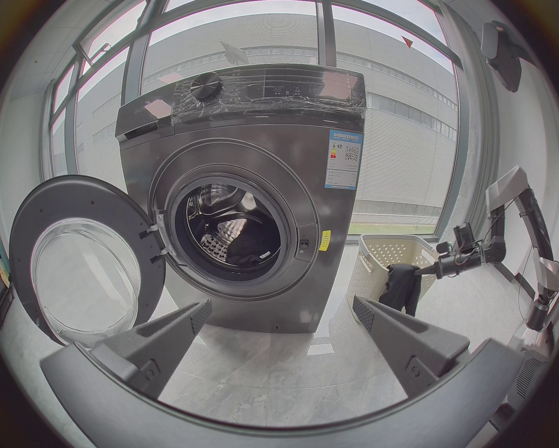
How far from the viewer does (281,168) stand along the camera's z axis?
10.86 inches

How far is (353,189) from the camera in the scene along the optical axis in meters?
0.282

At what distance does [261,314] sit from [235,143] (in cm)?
51.5

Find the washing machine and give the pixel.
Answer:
(245, 193)

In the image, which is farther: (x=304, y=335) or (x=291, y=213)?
(x=304, y=335)

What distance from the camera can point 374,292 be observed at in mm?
479

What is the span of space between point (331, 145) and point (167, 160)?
0.339m

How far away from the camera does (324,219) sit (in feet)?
1.028

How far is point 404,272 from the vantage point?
1.248 ft

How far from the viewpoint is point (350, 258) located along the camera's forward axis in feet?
3.322

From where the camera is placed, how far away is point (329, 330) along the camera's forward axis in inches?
21.95

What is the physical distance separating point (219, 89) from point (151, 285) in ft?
1.630

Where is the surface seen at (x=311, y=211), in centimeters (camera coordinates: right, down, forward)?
(6.7, -2.5, 31.4)

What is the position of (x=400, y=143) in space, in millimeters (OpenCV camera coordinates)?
(919, -608, 871)

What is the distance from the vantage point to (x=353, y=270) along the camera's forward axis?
2.146ft

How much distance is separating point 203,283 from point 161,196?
0.295 metres

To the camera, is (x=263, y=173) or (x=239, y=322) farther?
(x=239, y=322)

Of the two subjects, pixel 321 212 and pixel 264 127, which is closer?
pixel 264 127
